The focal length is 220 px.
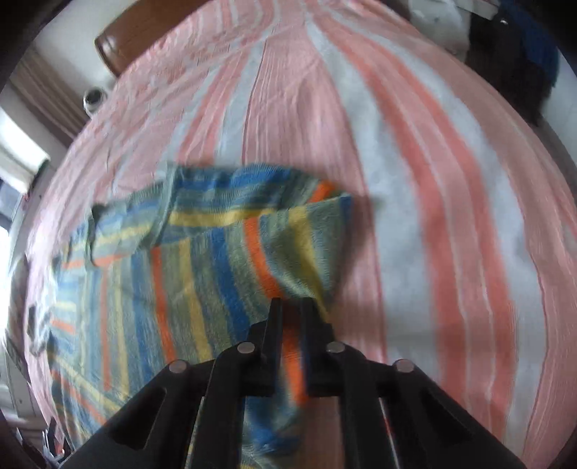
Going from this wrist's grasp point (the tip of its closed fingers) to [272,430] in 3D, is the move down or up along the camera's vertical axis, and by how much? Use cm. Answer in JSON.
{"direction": "down", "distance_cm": 5.2}

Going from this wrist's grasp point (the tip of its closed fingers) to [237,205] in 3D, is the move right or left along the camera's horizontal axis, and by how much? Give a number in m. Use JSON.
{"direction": "left", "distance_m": 0.033}

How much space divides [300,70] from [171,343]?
26.1 centimetres

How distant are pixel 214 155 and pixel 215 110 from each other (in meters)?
0.085

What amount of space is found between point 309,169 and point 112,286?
0.590ft

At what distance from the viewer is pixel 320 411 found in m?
0.083

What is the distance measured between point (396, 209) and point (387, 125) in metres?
0.063

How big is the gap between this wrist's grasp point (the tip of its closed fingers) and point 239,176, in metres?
0.088

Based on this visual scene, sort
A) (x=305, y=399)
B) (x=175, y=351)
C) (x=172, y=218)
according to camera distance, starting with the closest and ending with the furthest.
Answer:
(x=305, y=399), (x=175, y=351), (x=172, y=218)

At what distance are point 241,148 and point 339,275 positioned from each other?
0.114 m

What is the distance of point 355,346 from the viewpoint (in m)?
0.090

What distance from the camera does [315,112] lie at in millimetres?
142

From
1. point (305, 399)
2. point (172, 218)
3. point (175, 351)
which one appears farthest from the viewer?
point (172, 218)

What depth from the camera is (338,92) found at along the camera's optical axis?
14.3 centimetres

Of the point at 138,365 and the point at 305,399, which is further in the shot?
the point at 138,365

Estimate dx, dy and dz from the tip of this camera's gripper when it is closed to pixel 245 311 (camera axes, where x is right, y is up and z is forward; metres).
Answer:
(-0.025, 0.004, -0.022)

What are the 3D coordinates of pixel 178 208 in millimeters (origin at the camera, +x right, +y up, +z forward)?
(-81, 27, 142)

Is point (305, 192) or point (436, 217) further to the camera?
point (305, 192)

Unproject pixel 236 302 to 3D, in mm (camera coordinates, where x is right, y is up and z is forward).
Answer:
(-29, -28, 109)

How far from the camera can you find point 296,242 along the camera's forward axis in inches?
4.26

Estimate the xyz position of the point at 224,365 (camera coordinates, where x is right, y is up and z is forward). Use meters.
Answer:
(-0.022, -0.038, 0.062)

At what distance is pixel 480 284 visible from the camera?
7.8 cm

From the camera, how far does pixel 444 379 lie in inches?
2.75

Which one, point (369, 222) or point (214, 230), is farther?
point (214, 230)

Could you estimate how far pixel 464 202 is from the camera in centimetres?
9.2

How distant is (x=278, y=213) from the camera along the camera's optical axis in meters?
0.113
